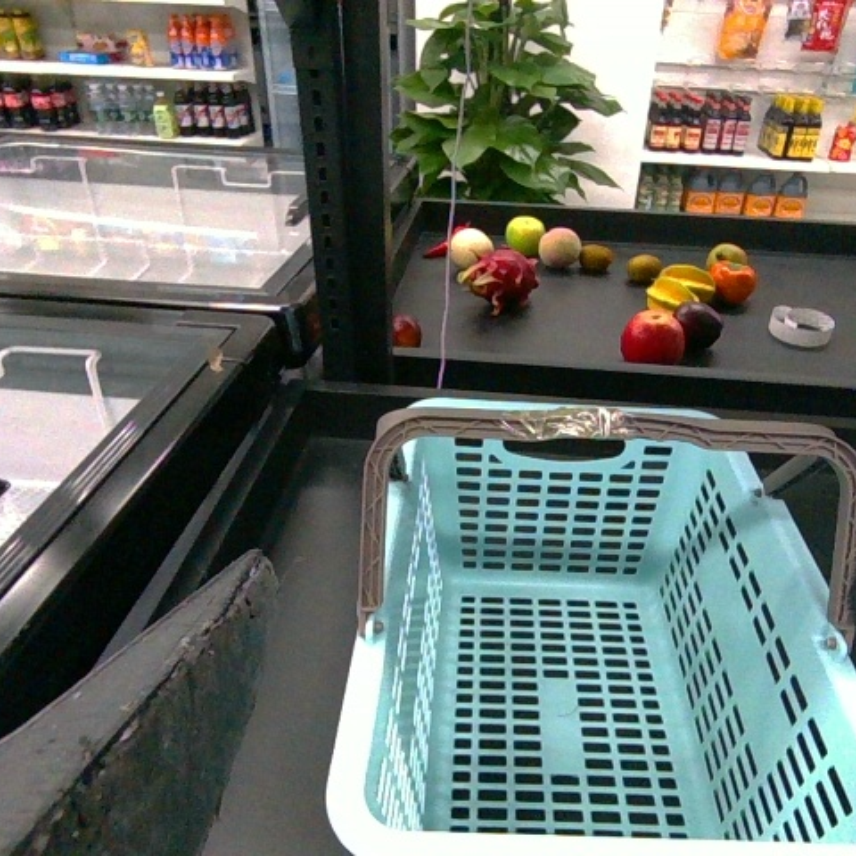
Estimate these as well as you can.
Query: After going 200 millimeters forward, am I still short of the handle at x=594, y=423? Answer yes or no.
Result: Yes
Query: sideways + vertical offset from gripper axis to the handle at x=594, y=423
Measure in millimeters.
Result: Right 50 millimeters, down 121 millimeters
